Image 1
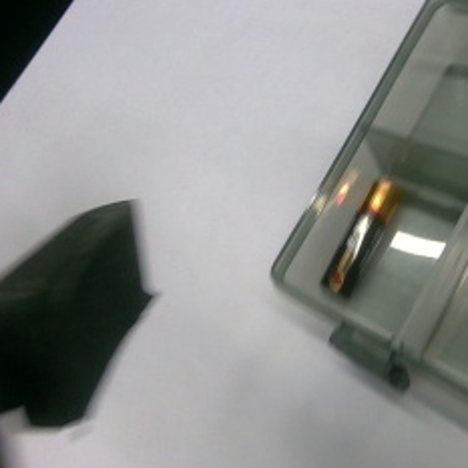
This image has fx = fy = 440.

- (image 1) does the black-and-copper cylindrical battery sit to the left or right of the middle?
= right
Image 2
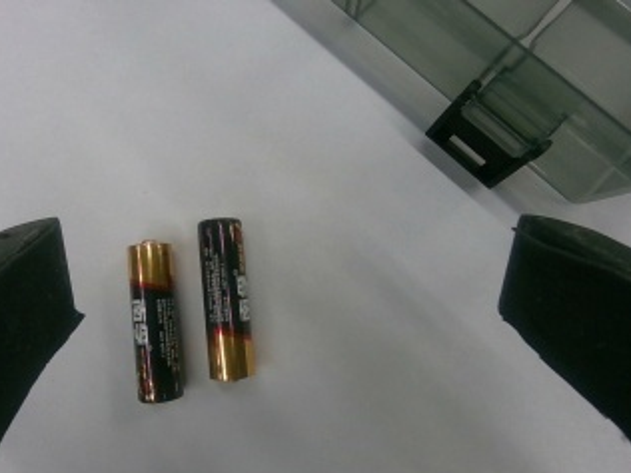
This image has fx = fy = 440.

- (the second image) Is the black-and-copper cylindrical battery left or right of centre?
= left
